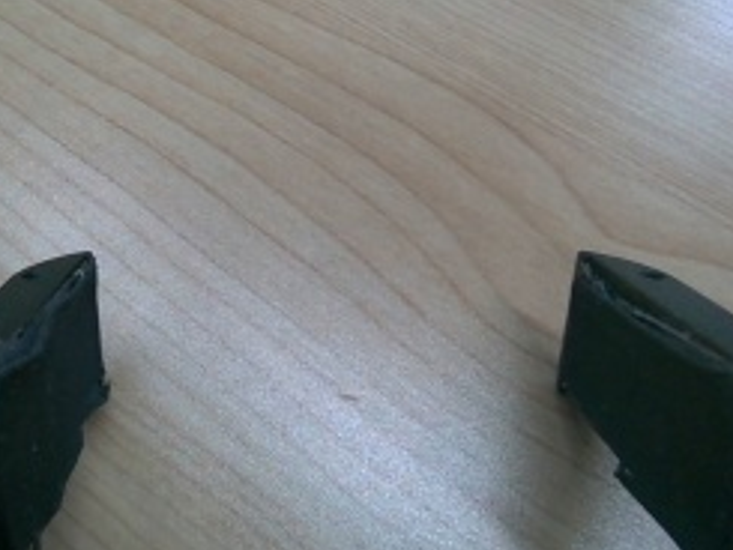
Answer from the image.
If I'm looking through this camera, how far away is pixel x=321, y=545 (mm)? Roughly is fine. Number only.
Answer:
95
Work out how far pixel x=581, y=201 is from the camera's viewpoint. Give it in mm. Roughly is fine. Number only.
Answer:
129
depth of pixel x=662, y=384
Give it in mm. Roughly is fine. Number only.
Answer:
76
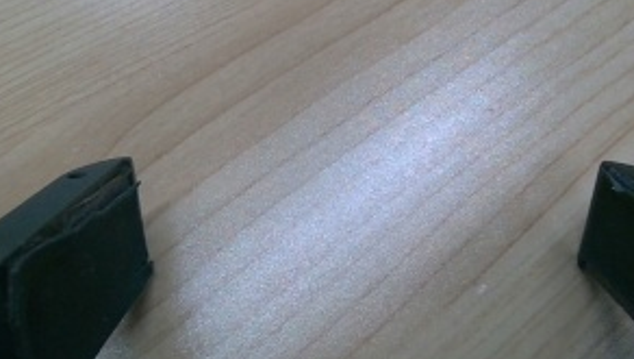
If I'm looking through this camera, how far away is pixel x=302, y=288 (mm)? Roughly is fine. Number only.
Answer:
97
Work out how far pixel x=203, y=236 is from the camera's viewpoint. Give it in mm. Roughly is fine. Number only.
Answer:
101
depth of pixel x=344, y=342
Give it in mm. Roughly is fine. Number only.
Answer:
92
